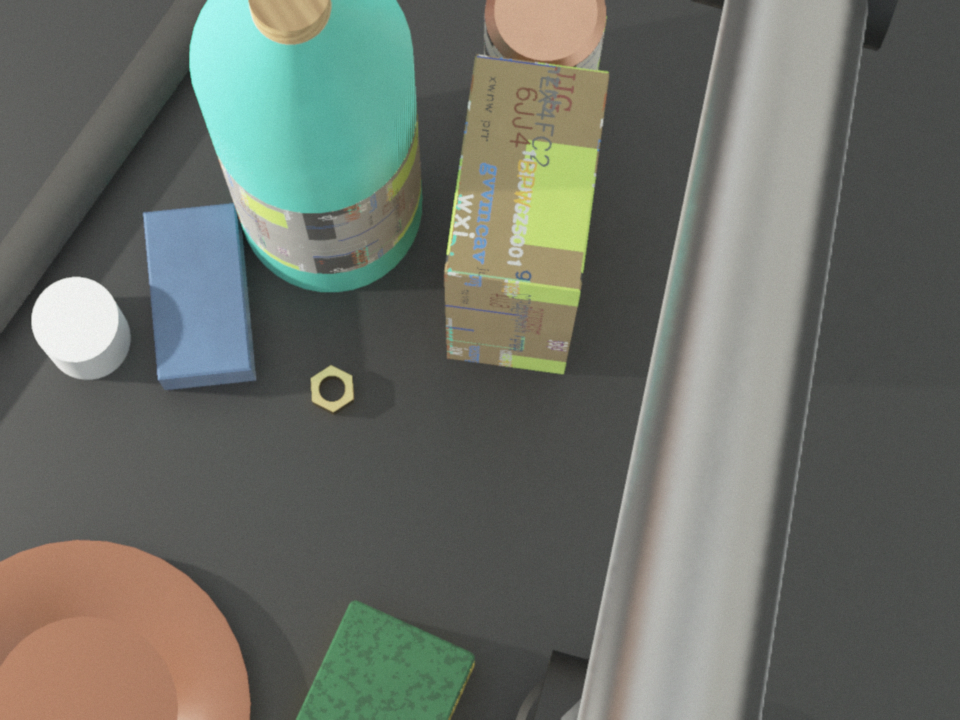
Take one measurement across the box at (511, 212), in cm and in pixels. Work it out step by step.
Physical span ≈ 5.5 cm
Opposite edges: (454, 205), (588, 223)
Span in the image = sqrt((588 - 454)^2 + (223 - 205)^2) = 135 px
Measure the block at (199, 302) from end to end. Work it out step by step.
Physical span ≈ 8.4 cm
Opposite edges: (190, 208), (207, 385)
Span in the image = sqrt((207 - 190)^2 + (385 - 208)^2) = 178 px
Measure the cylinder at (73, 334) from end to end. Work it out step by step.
Physical span ≈ 3.8 cm
Opposite edges: (49, 355), (114, 301)
Span in the image = sqrt((114 - 49)^2 + (355 - 301)^2) = 85 px
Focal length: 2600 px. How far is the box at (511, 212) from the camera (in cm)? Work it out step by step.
Distance from the camera = focal length * physical span / span in the image = 2600 * 5.5 / 135 = 105.9 cm
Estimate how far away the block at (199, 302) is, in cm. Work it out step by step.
Distance from the camera = focal length * physical span / span in the image = 2600 * 8.4 / 178 = 122.7 cm
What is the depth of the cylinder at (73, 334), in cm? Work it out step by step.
Distance from the camera = focal length * physical span / span in the image = 2600 * 3.8 / 85 = 116.2 cm
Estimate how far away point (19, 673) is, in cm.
120.7
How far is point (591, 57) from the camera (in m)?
1.14
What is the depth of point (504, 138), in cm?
107.0
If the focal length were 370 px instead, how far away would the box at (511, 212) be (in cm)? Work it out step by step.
Distance from the camera = focal length * physical span / span in the image = 370 * 5.5 / 135 = 15.1 cm
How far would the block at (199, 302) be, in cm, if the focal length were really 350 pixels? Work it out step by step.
Distance from the camera = focal length * physical span / span in the image = 350 * 8.4 / 178 = 16.5 cm
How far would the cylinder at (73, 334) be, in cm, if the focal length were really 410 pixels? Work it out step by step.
Distance from the camera = focal length * physical span / span in the image = 410 * 3.8 / 85 = 18.3 cm
